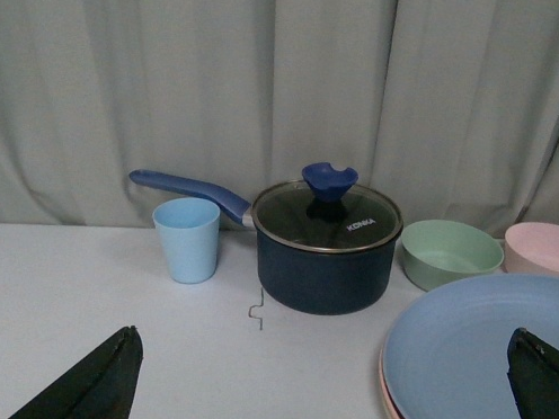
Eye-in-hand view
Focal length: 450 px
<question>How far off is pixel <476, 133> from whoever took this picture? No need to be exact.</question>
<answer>around 560 mm</answer>
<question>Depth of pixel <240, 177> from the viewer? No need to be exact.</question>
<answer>around 587 mm</answer>
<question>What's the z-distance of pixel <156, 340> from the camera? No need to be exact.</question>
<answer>around 455 mm</answer>
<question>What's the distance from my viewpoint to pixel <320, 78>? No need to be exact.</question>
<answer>around 520 mm</answer>
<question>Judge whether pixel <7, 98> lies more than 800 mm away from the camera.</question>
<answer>nope</answer>
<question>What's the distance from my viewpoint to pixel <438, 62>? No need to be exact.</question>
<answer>around 498 mm</answer>
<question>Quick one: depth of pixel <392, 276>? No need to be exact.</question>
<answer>around 562 mm</answer>
